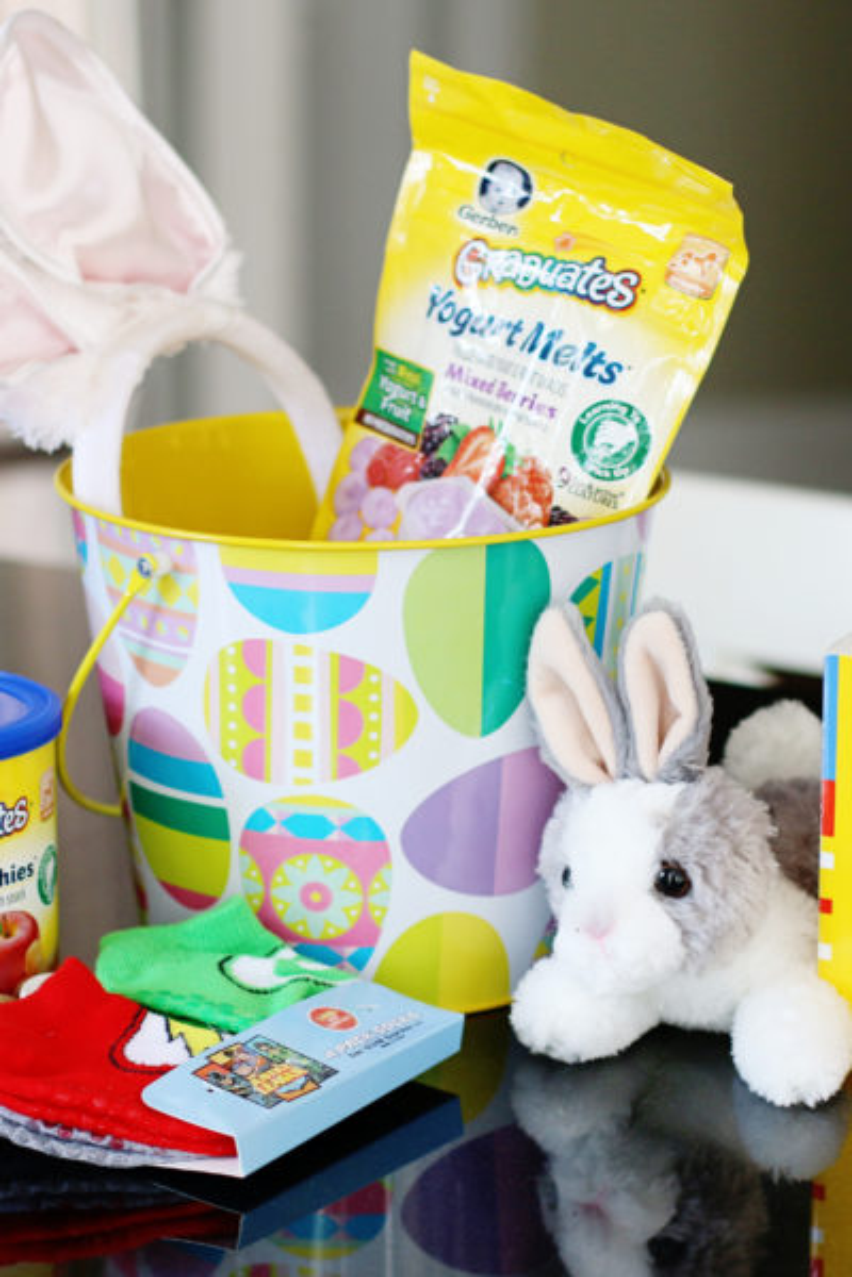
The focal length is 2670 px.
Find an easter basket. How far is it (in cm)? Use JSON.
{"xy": [331, 707], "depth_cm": 94.4}
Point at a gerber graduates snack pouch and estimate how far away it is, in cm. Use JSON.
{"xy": [529, 318], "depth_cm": 101.2}
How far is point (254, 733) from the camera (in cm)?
95.6
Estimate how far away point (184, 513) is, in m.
1.123
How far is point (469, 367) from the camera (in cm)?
103.2
